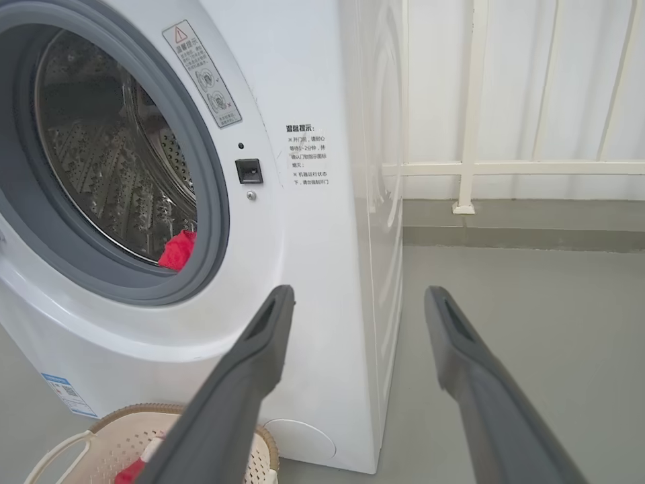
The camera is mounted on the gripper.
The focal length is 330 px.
Query: does the camera sit more than 5 cm from the spot at pixel (x=267, y=356)
(Y/N)
Result: Y
Query: Estimate the distance between the camera and the spot at pixel (x=639, y=29). (Unit: cm)
Result: 84.0
Query: Less than 200 cm between the lens and the spot at pixel (x=539, y=302)? (Y/N)
Result: Y
Query: Give the depth of the spot at pixel (x=444, y=83) relative to the camera. (Unit: cm)
Result: 103.9
Query: The spot at pixel (x=583, y=286): how much farther than the spot at pixel (x=130, y=19) (cm)?
Result: 51.7
